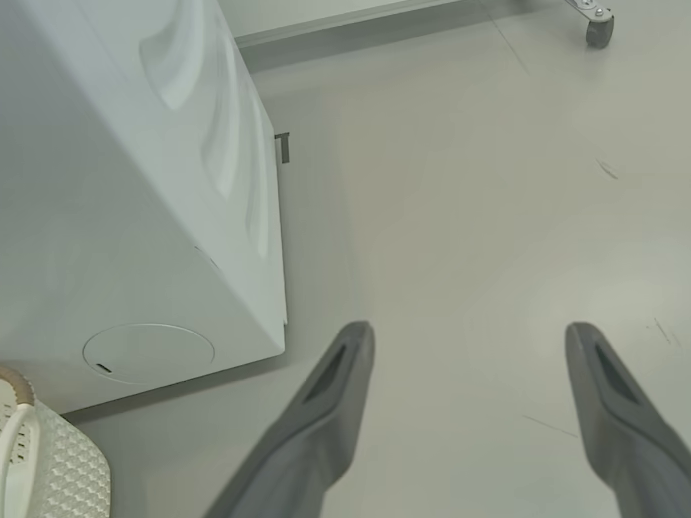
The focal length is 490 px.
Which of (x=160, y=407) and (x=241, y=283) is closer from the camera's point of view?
(x=241, y=283)

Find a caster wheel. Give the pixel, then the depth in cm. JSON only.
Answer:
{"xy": [600, 30], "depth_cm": 88.7}

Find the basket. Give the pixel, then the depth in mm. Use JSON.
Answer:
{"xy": [65, 494], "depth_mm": 444}

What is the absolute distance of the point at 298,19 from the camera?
104.3cm

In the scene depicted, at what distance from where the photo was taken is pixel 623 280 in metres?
0.543

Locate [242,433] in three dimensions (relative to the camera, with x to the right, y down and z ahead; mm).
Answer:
(-113, 189, 542)

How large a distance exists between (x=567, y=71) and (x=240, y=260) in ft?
2.343

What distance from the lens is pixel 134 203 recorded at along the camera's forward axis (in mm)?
395

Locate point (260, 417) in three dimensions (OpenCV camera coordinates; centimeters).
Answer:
(-9.5, 17.4, 55.0)

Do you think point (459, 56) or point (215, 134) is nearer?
point (215, 134)

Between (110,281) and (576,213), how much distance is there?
546 millimetres

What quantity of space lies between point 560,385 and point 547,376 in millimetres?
17

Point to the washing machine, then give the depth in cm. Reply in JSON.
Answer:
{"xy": [59, 182], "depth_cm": 37.6}

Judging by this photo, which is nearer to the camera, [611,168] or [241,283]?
[241,283]

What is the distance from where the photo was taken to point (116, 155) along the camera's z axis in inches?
14.48

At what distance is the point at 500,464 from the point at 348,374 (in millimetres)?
417

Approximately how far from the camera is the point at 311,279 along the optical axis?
26.93 inches

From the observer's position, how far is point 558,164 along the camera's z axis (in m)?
0.717

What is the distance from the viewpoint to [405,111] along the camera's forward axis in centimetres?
91.5

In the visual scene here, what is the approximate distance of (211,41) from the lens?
675mm
